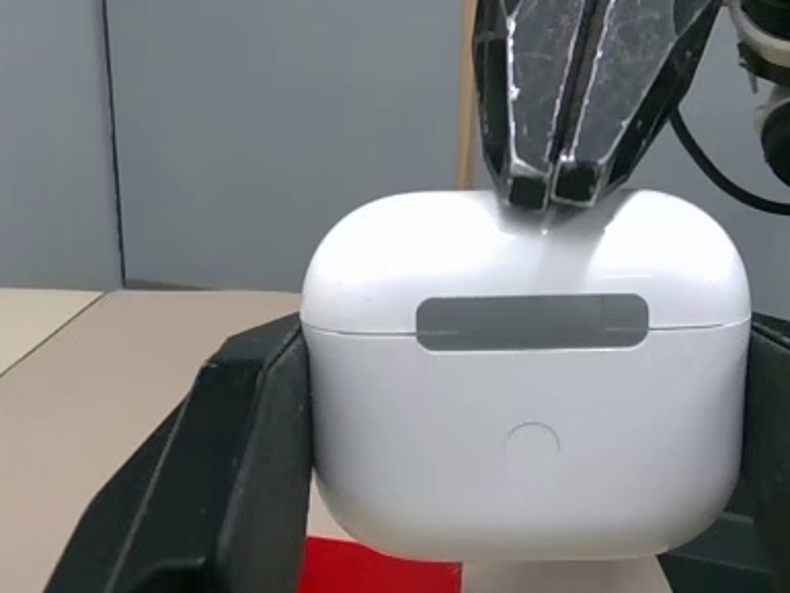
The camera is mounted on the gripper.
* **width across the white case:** 4.8 cm.
